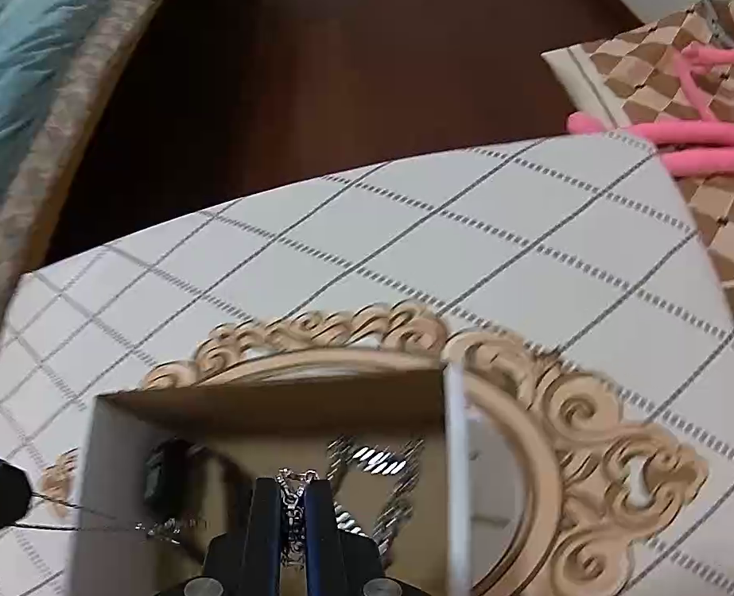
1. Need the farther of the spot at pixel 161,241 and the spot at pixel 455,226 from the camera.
spot at pixel 161,241
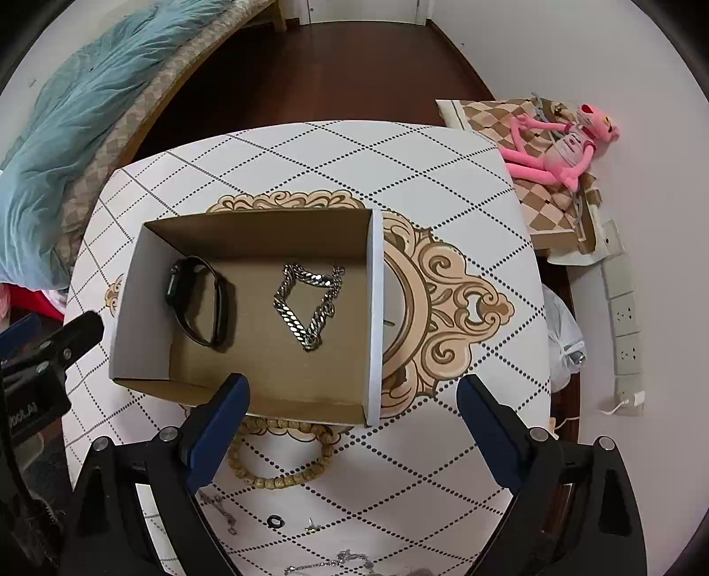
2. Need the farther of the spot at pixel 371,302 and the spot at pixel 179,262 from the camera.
spot at pixel 179,262
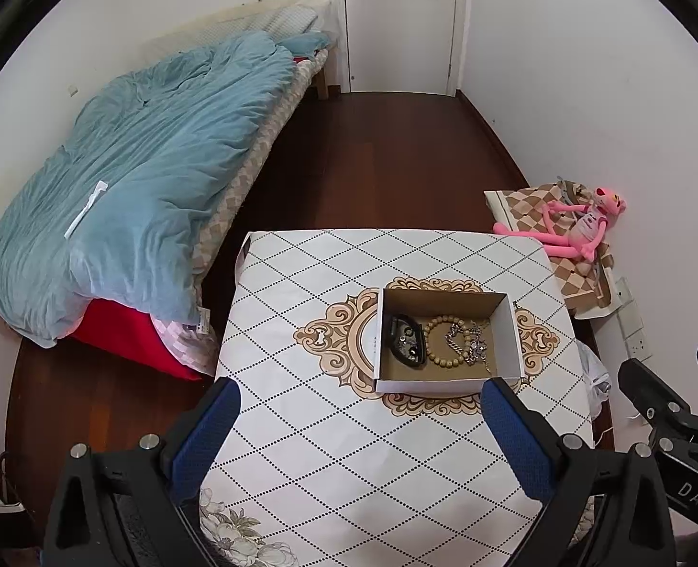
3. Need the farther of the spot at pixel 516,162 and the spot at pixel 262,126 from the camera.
spot at pixel 516,162
